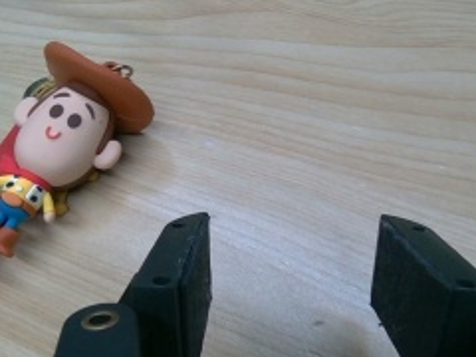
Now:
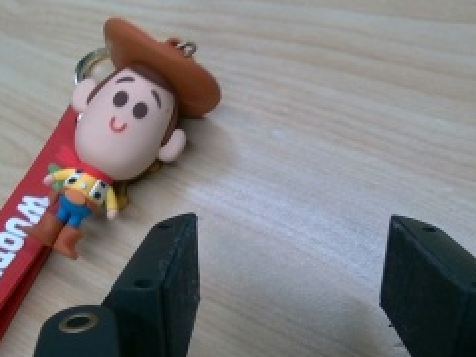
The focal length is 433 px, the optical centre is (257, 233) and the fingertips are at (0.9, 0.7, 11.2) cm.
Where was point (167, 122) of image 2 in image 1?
[102, 133]
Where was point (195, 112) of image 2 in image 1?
[132, 127]
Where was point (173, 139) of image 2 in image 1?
[108, 149]
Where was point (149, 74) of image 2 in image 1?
[85, 90]
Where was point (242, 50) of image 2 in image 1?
[180, 76]
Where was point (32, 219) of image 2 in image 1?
out of view
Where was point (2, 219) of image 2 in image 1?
out of view
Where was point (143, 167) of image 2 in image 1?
[80, 174]
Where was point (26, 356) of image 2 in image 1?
out of view
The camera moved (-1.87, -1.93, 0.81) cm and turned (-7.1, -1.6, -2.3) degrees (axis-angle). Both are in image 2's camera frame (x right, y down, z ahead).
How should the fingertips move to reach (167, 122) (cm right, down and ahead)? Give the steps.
Same point in image 1: (102, 133)
Lens distortion: small
Corrected for the turn = (102, 133) rotated by (7.1, 1.6, 2.3) degrees = (115, 70)
Parallax in x = 115 - 167 = -52 px
Pixels from centre = 115 - 257 = -142 px
Depth = (focal length * move right - pixels from centre * move ahead) / parallax = (433 * (-1.87) - (-142) * 0.81) / (-52) = (-809.71 - (-115.02)) / (-52) = -694.69 / (-52) = 13.4 cm
Right of the camera = (x - centre x) * depth / focal length = (167 - 257) * 13.4 / 433 = -2.8 cm
Down from the camera = (y - centre y) * depth / focal length = (122 - 233) * 13.4 / 433 = -3.4 cm
Offset = (right, down, depth) - fingertips = (-2.8, -3.4, 13.4) - (0.9, 0.7, 11.2) = (-3.7, -4.1, 2.2) cm
Between the fingers? no
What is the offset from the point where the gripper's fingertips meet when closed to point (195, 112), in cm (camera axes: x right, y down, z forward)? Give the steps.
Same point in image 1: (132, 127)
Lens distortion: small
Corrected for the turn = (132, 127) rotated by (7.1, 1.6, 2.3) degrees = (146, 64)
Parallax in x = 146 - 195 = -49 px
Pixels from centre = 146 - 257 = -111 px
Depth = (focal length * move right - pixels from centre * move ahead) / parallax = (433 * (-1.87) - (-111) * 0.81) / (-49) = (-809.71 - (-89.91)) / (-49) = -719.8 / (-49) = 14.7 cm
Right of the camera = (x - centre x) * depth / focal length = (195 - 257) * 14.7 / 433 = -2.1 cm
Down from the camera = (y - centre y) * depth / focal length = (112 - 233) * 14.7 / 433 = -4.1 cm
Offset = (right, down, depth) - fingertips = (-2.1, -4.1, 14.7) - (0.9, 0.7, 11.2) = (-3.0, -4.8, 3.5) cm
Between the fingers? no
